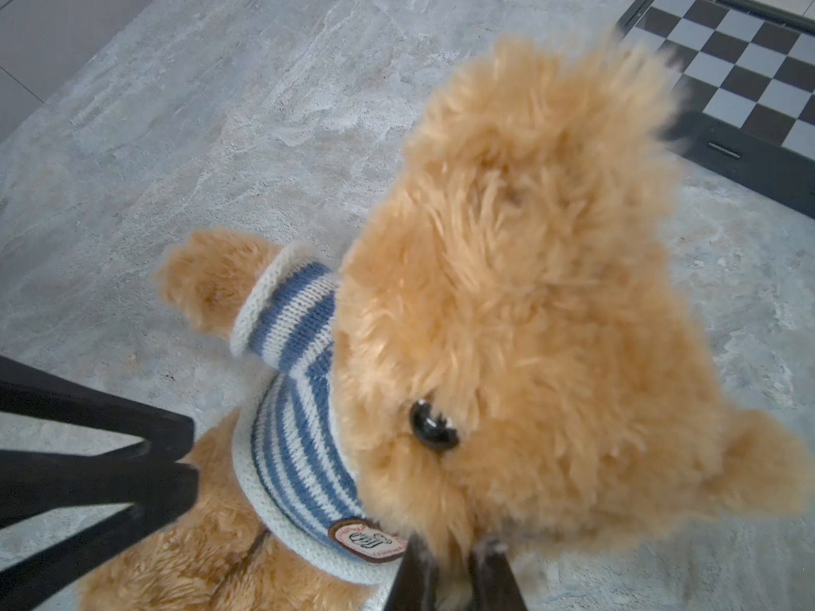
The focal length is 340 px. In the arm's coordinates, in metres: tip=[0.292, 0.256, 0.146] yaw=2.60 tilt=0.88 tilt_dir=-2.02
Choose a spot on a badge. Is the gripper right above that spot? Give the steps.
Badge: pixel (369, 537)
Where the gripper would land: (441, 525)
Error right in the image ≈ -0.032 m
Error up in the image ≈ -0.007 m
Image right, in the arm's axes = (cos(yaw), sin(yaw)) = (cos(2.60), sin(2.60)) = (-0.857, 0.516)
Image up, in the arm's axes = (-sin(yaw), cos(yaw)) = (-0.516, -0.857)
Move = error right × image right + error up × image up = -0.032 × (-0.857, 0.516) + (-0.007) × (-0.516, -0.857) = (0.031, -0.011) m
New position = tip + move = (0.292, 0.256) + (0.031, -0.011) = (0.323, 0.245) m
Length of the move = √(0.031² + (-0.011)²) = 0.033 m
Lined up (within 0.02 m)? 0.033 ≥ 0.02, so no
